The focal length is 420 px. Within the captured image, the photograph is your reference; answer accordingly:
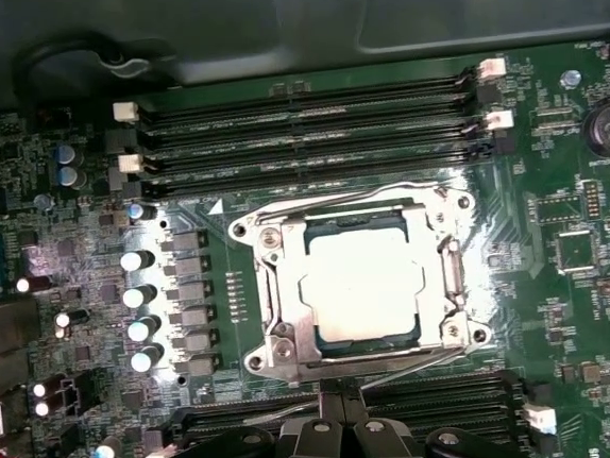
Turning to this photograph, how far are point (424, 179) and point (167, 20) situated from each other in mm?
112

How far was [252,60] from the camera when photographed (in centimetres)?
16.9

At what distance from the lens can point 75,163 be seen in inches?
6.89

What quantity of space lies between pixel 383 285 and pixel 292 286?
0.119 feet

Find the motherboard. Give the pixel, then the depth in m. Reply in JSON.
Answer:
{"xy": [565, 191], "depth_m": 0.176}

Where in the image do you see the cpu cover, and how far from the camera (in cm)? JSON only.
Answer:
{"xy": [438, 288], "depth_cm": 16.9}

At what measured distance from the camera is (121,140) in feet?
0.522

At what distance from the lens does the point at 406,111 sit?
0.174 metres

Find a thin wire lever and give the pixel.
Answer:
[419,367]

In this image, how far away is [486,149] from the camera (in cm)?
16.2

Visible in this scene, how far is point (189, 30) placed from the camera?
0.144 m

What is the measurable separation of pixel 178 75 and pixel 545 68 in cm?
15.5

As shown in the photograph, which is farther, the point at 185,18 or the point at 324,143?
the point at 324,143

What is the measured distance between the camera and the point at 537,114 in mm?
176

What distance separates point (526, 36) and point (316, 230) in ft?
0.385

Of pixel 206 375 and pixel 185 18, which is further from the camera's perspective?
pixel 206 375

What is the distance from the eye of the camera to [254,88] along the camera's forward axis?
17.7cm

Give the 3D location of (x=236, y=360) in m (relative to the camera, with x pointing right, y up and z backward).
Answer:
(-0.029, -0.055, -0.176)

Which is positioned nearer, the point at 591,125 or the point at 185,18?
the point at 185,18

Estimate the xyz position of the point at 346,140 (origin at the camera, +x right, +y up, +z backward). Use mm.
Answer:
(17, 36, -174)
